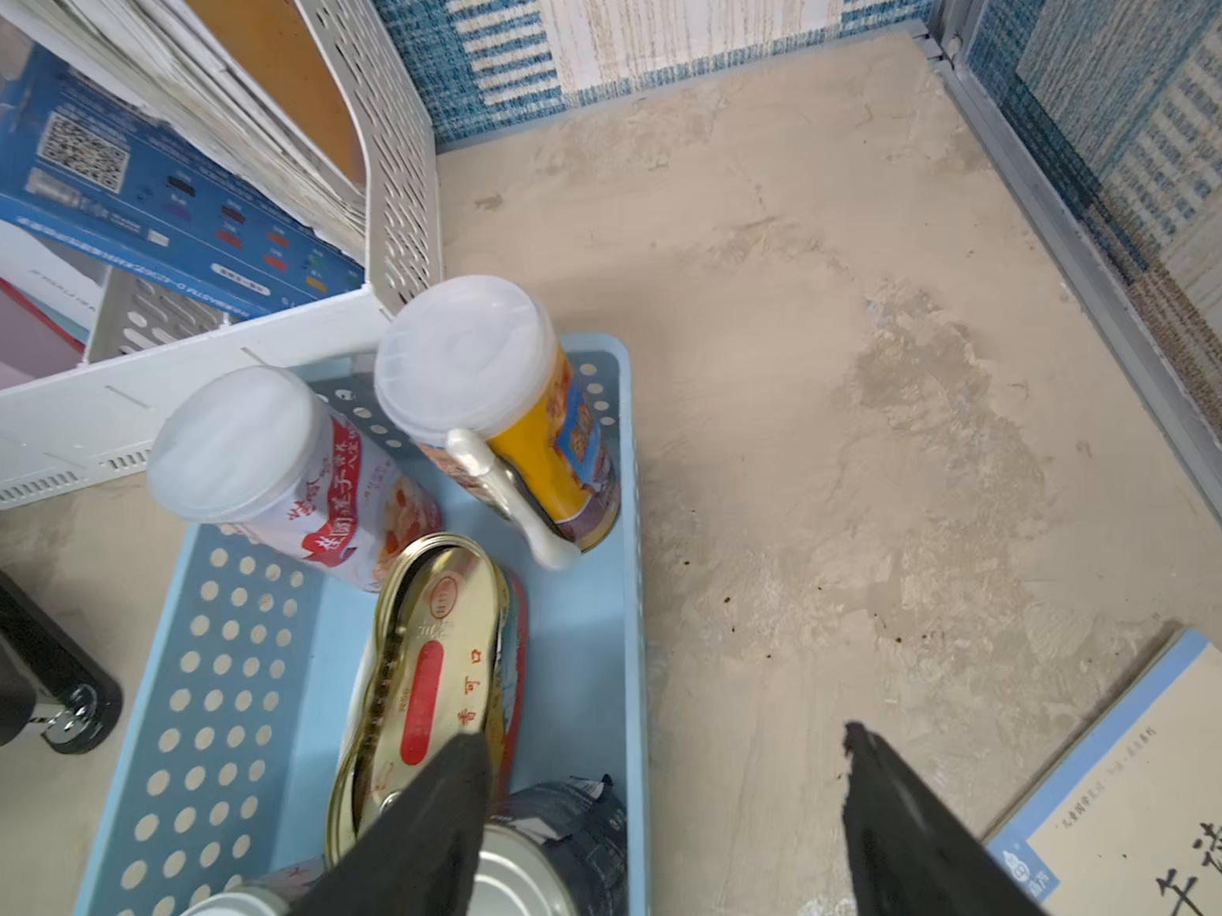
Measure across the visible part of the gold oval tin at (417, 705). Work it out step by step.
Actual size ≈ 7.3 cm
Endpoints: (365, 693), (515, 729)
Size in pixels = sqrt((515 - 365)^2 + (729 - 693)^2) = 154 px
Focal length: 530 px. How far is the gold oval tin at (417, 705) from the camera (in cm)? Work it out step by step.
Depth = focal length * actual size / size in pixels = 530 * 7.3 / 154 = 25.1 cm
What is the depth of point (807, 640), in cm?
28.1
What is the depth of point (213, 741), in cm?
24.6
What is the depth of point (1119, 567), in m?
0.278
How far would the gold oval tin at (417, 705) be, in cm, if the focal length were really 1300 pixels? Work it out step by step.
Depth = focal length * actual size / size in pixels = 1300 * 7.3 / 154 = 61.6 cm
